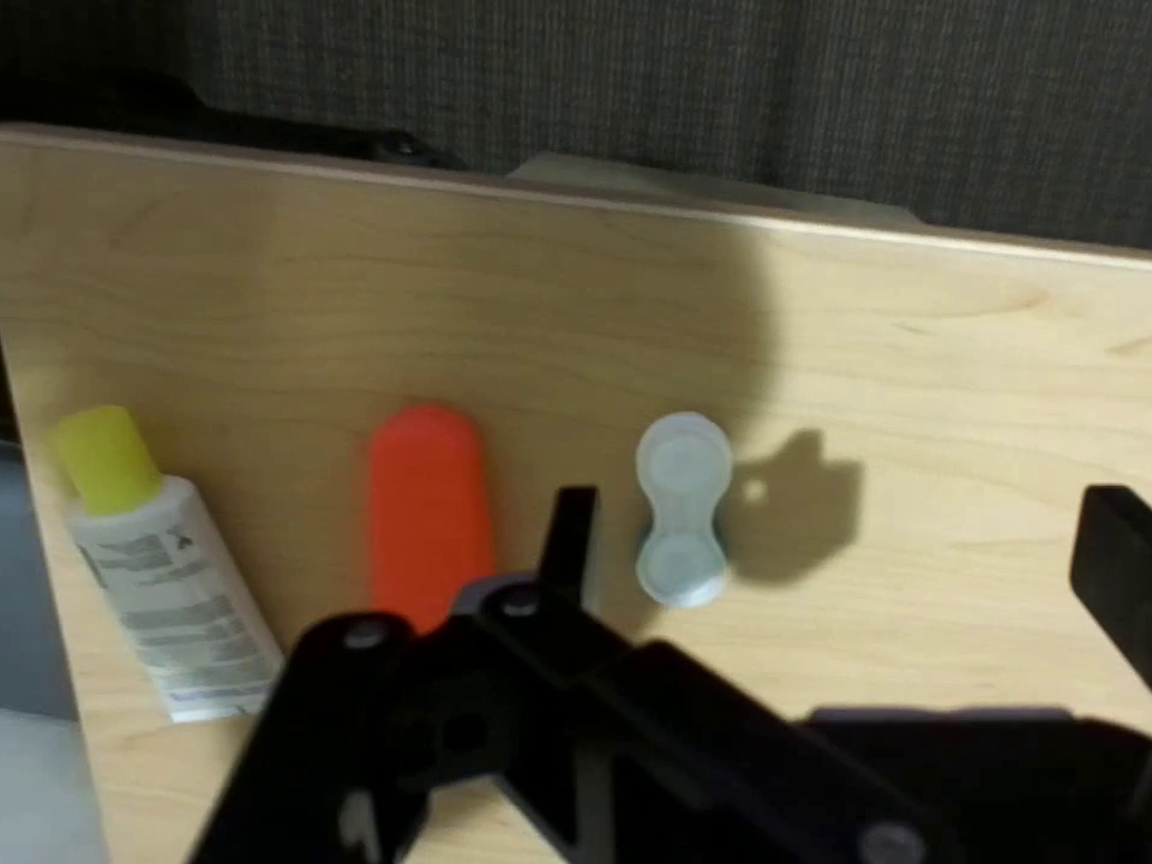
6 centimetres wide hole, the yellow-capped tube at <174, 589> pass or not
yes
How much distance separates the camera from the table at <1045, 395>?
28.0 centimetres
Where along the depth axis is the red case at <430, 503>, counting from the camera?
27.6 centimetres
